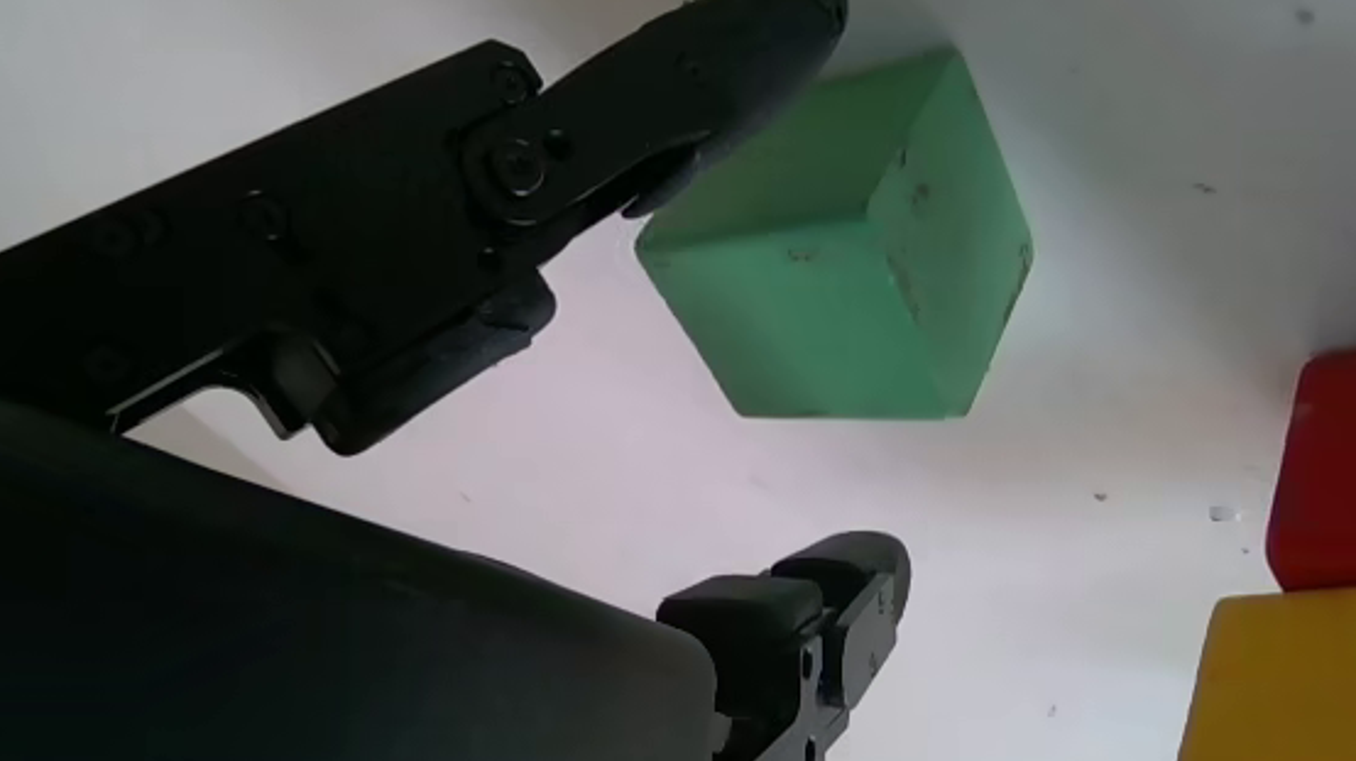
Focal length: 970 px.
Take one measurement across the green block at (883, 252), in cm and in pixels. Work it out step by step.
True size ~ 6.6 cm
Endpoints: (686, 330), (1017, 200)
Apparent size = sqrt((1017 - 686)**2 + (330 - 200)**2) = 356 px
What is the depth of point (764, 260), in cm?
16.1
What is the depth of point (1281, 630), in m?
0.150
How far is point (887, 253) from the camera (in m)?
0.149
